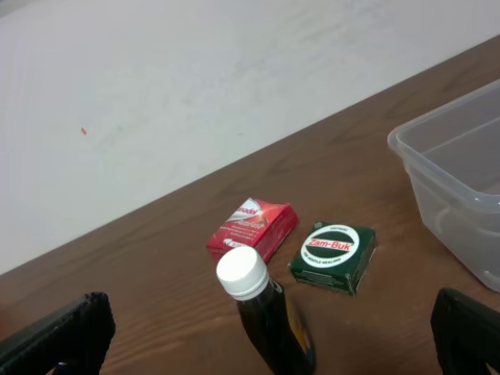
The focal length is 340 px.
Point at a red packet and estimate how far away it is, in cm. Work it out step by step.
Pixel: (252, 229)
Edges: (230, 217), (276, 251)
Size in the image = √((276 − 230)² + (251 − 217)²) = 57 px
Actual size ≈ 6.9 cm
Depth = focal length × actual size ÷ size in the image = 340 × 6.9 ÷ 57 = 41.2 cm
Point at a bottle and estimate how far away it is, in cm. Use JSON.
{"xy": [267, 314], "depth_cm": 21.7}
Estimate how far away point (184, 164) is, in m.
0.636
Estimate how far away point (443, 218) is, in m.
0.278
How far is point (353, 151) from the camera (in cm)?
49.8
